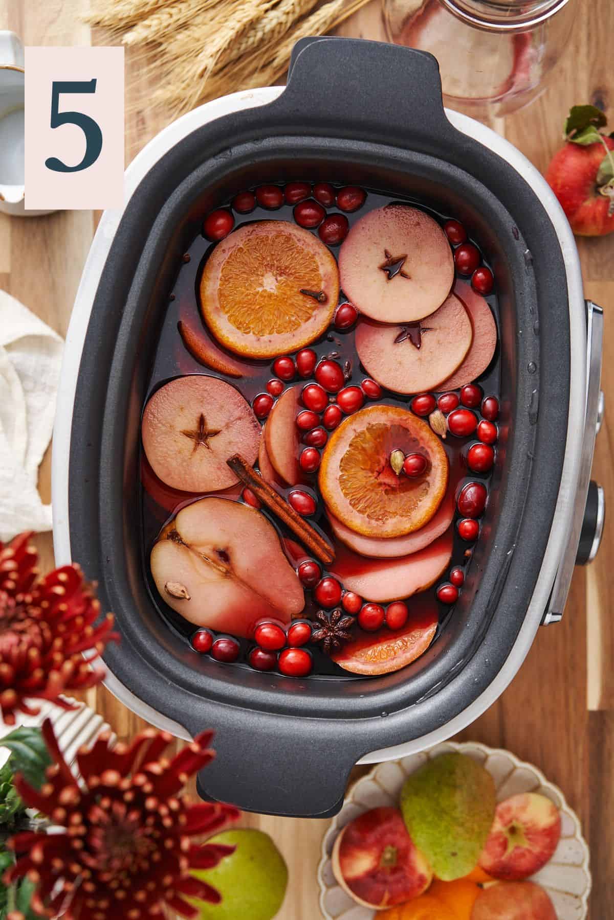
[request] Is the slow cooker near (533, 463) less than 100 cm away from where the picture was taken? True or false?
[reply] True
